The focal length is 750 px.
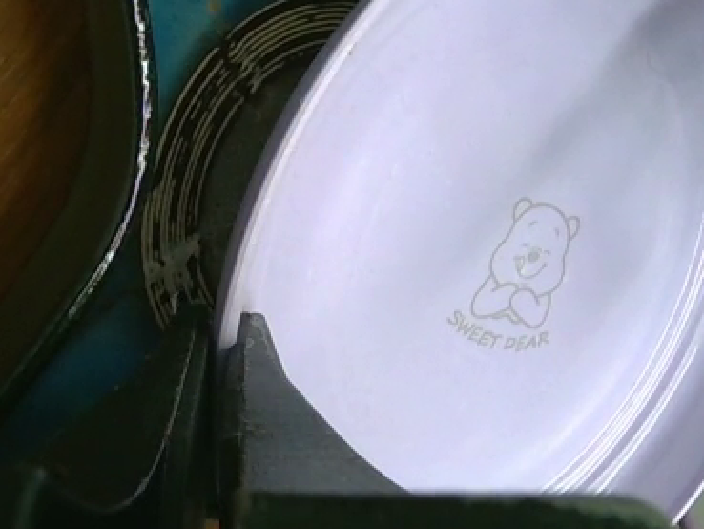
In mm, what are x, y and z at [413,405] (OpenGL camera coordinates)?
(14, -34, -190)

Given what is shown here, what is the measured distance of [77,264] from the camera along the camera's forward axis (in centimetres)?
11.3

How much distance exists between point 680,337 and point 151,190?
0.17 meters

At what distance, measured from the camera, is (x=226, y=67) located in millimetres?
155

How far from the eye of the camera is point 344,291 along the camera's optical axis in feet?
0.53

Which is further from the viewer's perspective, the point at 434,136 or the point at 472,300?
the point at 472,300

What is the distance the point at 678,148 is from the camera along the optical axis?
0.704ft

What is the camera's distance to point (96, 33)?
0.367 feet

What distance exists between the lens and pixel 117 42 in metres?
0.11

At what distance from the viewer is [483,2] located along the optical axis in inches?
5.99

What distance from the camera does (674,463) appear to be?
24.3 cm

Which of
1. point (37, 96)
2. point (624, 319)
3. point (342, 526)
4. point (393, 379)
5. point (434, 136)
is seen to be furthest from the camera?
point (624, 319)

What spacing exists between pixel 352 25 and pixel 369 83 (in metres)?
0.03

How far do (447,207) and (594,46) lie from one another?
2.08 inches

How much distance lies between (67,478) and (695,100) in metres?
0.19

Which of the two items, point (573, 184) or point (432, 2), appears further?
point (573, 184)

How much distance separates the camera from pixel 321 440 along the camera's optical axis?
0.09m

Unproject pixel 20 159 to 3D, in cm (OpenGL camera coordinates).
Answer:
(-6.4, 2.0, -13.7)

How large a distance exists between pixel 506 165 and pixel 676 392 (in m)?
0.11

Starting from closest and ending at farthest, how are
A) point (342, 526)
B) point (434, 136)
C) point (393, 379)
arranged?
point (342, 526), point (434, 136), point (393, 379)

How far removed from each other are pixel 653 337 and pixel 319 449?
0.18 meters

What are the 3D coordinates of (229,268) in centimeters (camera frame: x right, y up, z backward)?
(-2.0, -0.1, -12.0)
